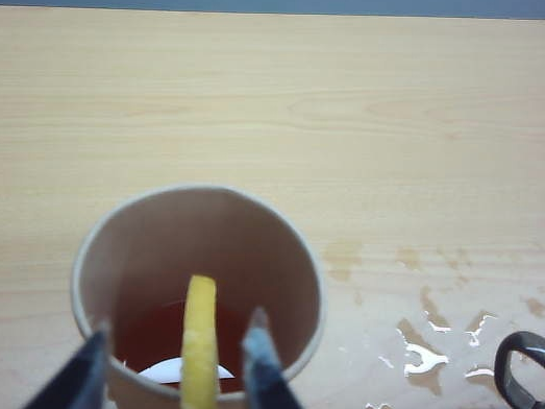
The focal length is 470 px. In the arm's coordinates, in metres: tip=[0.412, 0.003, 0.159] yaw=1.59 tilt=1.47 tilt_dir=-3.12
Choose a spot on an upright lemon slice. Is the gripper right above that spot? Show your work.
Upright lemon slice: at (199, 342)
Going straight down, the gripper lands at: (174, 351)
Error right in the picture ≈ 0.005 m
Error up in the picture ≈ 0.001 m
Picture right, in the arm's axes = (cos(yaw), sin(yaw)) = (cos(1.59), sin(1.59)) = (-0.019, 1.000)
Picture up, in the arm's axes = (-sin(yaw), cos(yaw)) = (-1.000, -0.019)
Move = error right × picture right + error up × picture up = 0.005 × (-0.019, 1.000) + 0.001 × (-1.000, -0.019) = (-0.001, 0.005) m
New position = tip + move = (0.412, 0.003) + (-0.001, 0.005) = (0.411, 0.008) m
Distance to move = √((-0.001)² + 0.005²) = 0.005 m
Lined up (within 0.02 m)? 0.005 < 0.02, so yes
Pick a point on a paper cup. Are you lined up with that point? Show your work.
Paper cup: at (196, 224)
Going straight down, the gripper lands at: (174, 351)
Error right in the picture ≈ 0.000 m
Error up in the picture ≈ 0.073 m
Picture right, in the arm's axes = (cos(yaw), sin(yaw)) = (cos(1.59), sin(1.59)) = (-0.019, 1.000)
Picture up, in the arm's axes = (-sin(yaw), cos(yaw)) = (-1.000, -0.019)
Move = error right × picture right + error up × picture up = 0.000 × (-0.019, 1.000) + 0.073 × (-1.000, -0.019) = (-0.073, -0.001) m
New position = tip + move = (0.412, 0.003) + (-0.073, -0.001) = (0.339, 0.002) m
Distance to move = √((-0.073)² + (-0.001)²) = 0.073 m
Lined up (within 0.02 m)? 0.073 ≥ 0.02, so no
